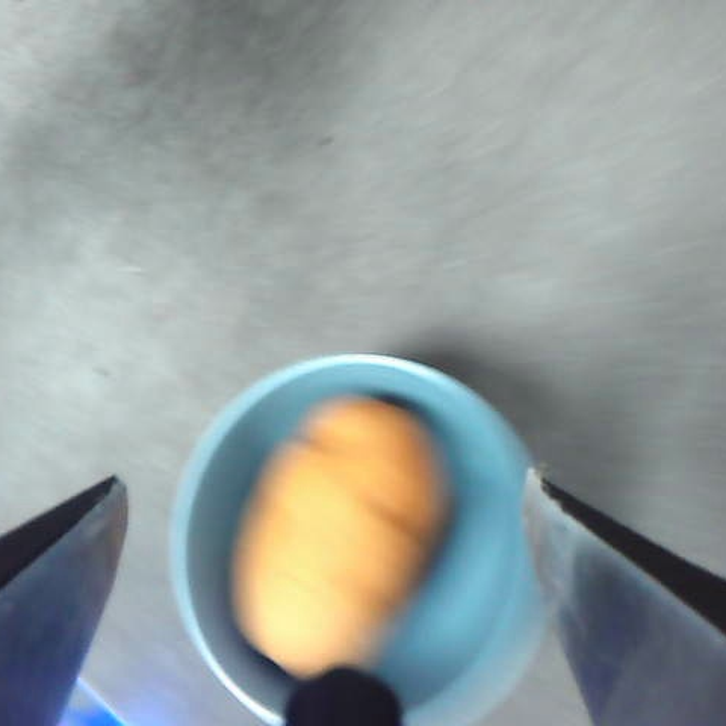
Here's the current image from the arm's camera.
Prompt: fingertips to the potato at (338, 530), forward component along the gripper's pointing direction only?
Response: Around 6.6 cm to go.

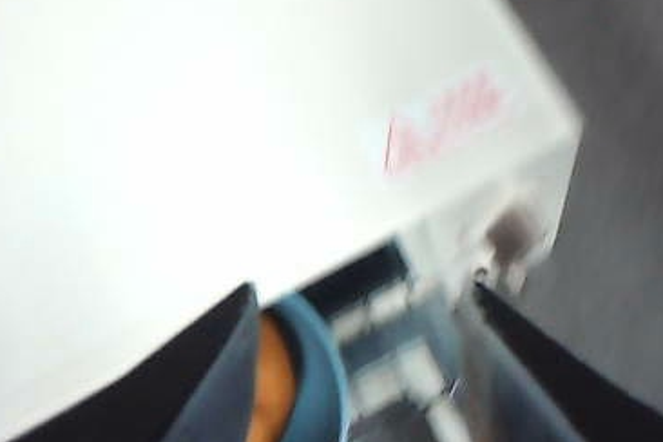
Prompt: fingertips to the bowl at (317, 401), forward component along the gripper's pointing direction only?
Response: Around 17.4 cm to go.

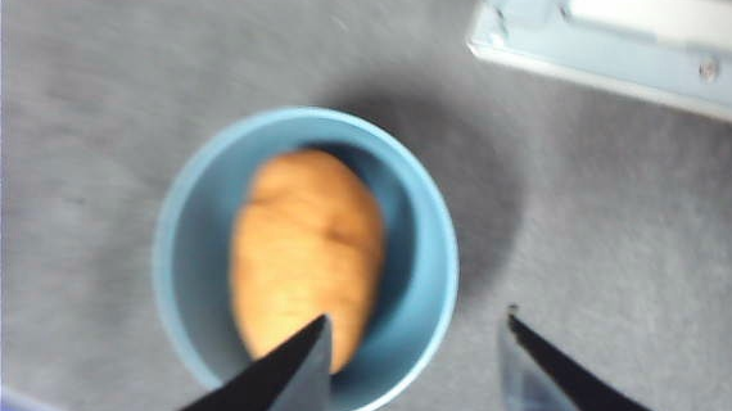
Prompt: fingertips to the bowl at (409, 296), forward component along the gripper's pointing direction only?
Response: Around 11.0 cm to go.

